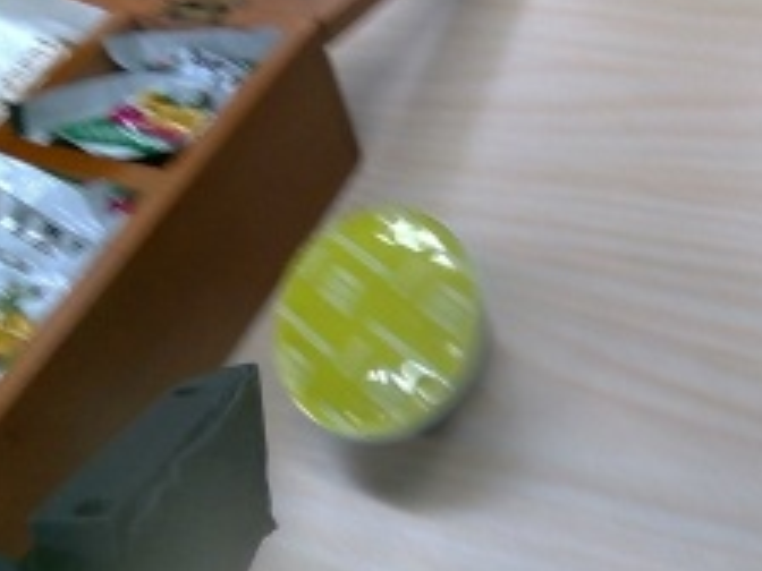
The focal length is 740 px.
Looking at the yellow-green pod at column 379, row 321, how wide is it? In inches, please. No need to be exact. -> Something like 2 inches.
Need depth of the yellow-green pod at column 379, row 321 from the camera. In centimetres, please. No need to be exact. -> It's 17 centimetres away.
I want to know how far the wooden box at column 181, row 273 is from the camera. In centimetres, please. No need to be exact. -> Maybe 18 centimetres.
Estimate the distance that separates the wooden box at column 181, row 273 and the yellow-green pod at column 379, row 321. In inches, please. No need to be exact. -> Straight line: 2 inches.
